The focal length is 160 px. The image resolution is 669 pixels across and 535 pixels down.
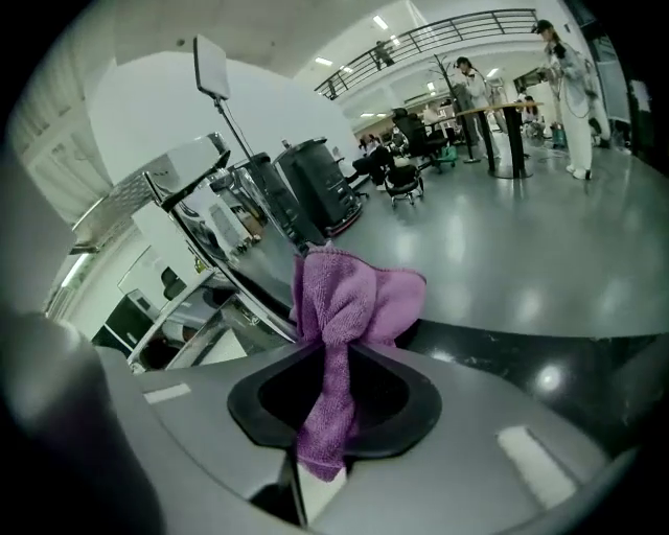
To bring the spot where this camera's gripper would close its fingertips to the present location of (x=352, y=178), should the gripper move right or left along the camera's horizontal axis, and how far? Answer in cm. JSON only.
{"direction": "right", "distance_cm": 24.6}

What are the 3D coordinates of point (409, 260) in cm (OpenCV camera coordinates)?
(48.1, -2.9, 99.7)

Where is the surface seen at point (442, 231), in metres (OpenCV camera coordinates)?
(0.790, -0.251, 1.044)

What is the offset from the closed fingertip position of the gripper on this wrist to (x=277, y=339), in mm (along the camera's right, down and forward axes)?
(-61, 33, 63)

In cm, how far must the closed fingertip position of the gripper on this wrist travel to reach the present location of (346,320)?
2.0

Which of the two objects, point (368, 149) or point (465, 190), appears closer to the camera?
point (465, 190)

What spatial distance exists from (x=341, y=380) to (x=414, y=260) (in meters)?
1.016

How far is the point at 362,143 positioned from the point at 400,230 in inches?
120.11

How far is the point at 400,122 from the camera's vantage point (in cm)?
185.8

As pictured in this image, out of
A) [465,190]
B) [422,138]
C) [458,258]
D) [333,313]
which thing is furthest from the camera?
[422,138]

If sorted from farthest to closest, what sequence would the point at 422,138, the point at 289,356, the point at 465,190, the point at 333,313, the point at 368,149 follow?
the point at 368,149 > the point at 422,138 > the point at 465,190 > the point at 333,313 > the point at 289,356

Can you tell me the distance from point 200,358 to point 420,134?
3.168 meters

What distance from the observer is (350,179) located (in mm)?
2097

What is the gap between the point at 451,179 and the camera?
5.268 ft

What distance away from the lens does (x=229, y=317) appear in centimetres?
27.5

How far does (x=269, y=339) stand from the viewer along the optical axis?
181 mm

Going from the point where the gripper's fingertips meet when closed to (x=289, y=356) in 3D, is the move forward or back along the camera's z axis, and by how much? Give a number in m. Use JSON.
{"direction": "back", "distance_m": 0.023}

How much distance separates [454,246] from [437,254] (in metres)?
0.133

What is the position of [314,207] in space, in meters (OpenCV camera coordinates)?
(-0.240, -0.628, 1.665)

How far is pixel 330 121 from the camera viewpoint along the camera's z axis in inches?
95.65

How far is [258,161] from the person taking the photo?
3.096 feet

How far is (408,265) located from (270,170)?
3.909 feet

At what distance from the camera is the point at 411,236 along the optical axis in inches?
46.10

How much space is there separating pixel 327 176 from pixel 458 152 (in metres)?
2.581

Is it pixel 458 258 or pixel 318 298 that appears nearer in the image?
pixel 318 298

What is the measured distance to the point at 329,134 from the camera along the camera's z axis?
7.728ft

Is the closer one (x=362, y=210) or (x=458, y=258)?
(x=458, y=258)
